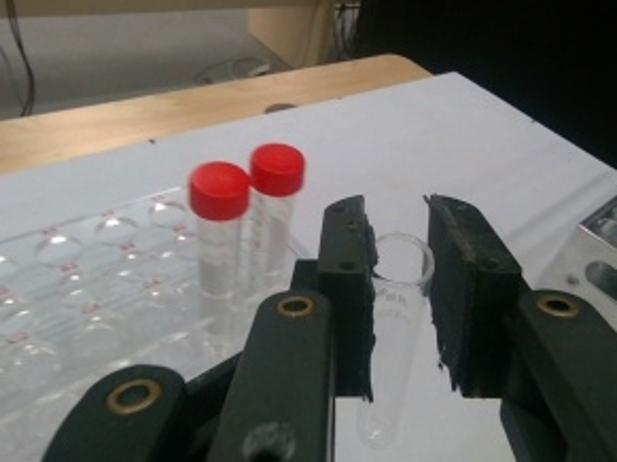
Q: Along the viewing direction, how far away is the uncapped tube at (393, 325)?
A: 9.9 centimeters
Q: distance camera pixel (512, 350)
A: 7.3 centimeters
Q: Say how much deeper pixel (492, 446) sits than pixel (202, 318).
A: 4.4 centimeters
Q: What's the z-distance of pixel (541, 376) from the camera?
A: 6.0 centimeters
